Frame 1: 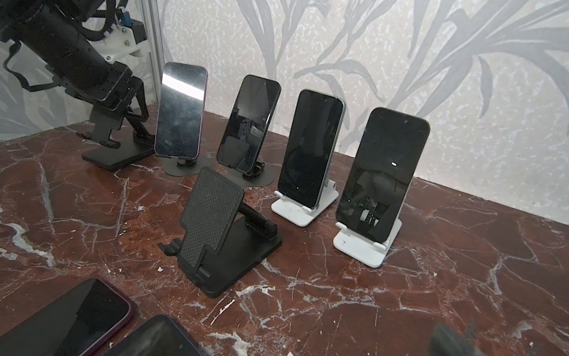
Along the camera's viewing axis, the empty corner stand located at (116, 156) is 20 inches out.
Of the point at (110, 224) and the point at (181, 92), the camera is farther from the point at (181, 92).
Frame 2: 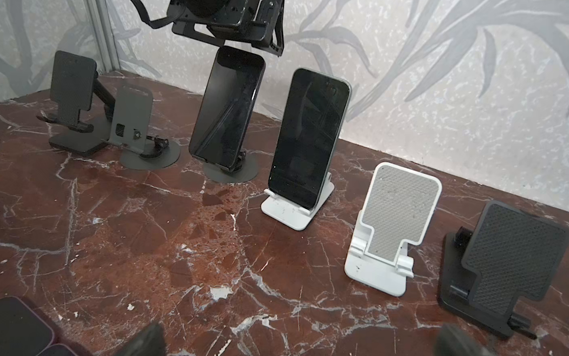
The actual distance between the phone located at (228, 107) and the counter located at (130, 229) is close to 7 inches.
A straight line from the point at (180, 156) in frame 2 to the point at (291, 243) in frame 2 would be 9 inches long.
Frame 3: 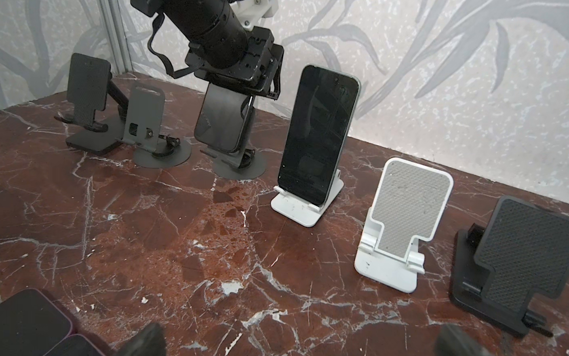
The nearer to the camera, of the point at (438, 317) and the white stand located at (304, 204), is the point at (438, 317).
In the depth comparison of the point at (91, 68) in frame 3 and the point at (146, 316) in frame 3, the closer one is the point at (146, 316) in frame 3.
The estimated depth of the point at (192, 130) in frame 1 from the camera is 18 inches.
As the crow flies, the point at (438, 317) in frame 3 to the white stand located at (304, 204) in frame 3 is 7 inches.
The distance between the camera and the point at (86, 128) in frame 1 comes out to 25 inches.
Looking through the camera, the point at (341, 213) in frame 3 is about 15 inches away.
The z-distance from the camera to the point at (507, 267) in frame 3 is 10 inches.
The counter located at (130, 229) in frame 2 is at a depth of 13 inches.
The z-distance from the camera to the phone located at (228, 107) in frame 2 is 15 inches.
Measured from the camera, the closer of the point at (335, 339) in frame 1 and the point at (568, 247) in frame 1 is the point at (335, 339) in frame 1.
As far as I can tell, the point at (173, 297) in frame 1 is 11 inches from the camera.
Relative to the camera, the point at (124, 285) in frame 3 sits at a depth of 11 inches.
